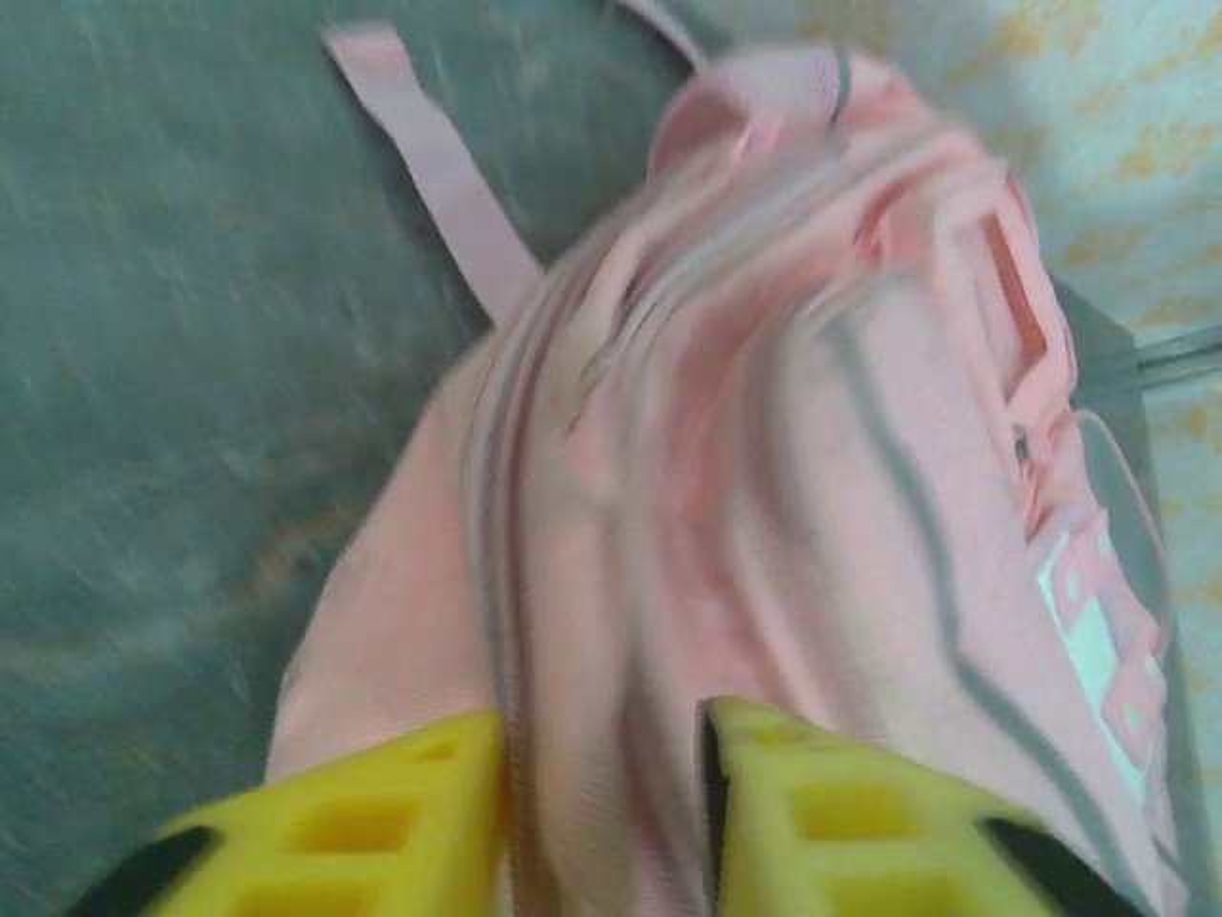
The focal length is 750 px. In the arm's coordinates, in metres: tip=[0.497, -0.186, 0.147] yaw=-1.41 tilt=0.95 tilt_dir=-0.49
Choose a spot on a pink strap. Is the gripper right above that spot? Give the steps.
Pink strap: at (499, 268)
Where the gripper would land: (294, 697)
Gap right in the image ~ 0.053 m
Gap up in the image ~ 0.135 m
Image right, in the arm's axes = (cos(yaw), sin(yaw)) = (cos(-1.41), sin(-1.41)) = (0.160, -0.987)
Image up, in the arm's axes = (-sin(yaw), cos(yaw)) = (0.987, 0.160)
Move = gap right * image right + gap up * image up = 0.053 * (0.160, -0.987) + 0.135 * (0.987, 0.160) = (0.142, -0.031) m
Goal = tip + move = (0.497, -0.186) + (0.142, -0.031) = (0.639, -0.217) m
Length of the move = sqrt(0.142**2 + (-0.031)**2) = 0.145 m
Lined up (within 0.02 m)? 0.145 >= 0.02, so no
